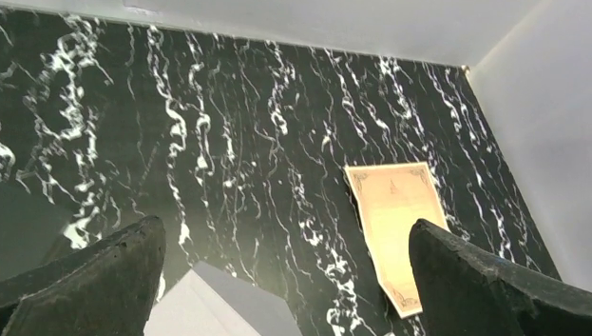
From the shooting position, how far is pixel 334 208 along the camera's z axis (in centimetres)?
65.4

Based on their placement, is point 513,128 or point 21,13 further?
point 513,128

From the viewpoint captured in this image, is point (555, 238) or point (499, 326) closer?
point (499, 326)

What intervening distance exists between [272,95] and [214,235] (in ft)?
0.905

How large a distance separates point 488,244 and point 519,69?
16.72 inches

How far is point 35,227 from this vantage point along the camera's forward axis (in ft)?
1.448

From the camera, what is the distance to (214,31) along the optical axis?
0.721 meters

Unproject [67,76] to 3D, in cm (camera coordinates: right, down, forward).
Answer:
(-31.7, -12.7, 56.6)

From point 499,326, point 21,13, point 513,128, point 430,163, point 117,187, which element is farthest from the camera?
point 513,128

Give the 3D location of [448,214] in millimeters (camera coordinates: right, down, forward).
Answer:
(280, 86, 757)

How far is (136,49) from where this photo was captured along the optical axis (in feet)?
2.086

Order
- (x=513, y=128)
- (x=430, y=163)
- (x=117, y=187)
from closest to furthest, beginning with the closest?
(x=117, y=187)
(x=430, y=163)
(x=513, y=128)

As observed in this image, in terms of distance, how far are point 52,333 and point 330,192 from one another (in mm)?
596

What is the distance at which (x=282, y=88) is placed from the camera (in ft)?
2.386

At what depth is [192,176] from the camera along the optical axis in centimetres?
57.6

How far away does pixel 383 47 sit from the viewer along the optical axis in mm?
884

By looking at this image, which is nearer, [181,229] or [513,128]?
[181,229]

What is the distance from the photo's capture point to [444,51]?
954 mm

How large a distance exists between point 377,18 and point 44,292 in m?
0.827

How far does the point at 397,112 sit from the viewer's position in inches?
32.63

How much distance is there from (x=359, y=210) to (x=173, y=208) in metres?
0.292

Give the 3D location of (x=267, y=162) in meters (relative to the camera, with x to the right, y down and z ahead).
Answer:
(-0.044, -0.009, 0.641)

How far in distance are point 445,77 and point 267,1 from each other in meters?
0.474
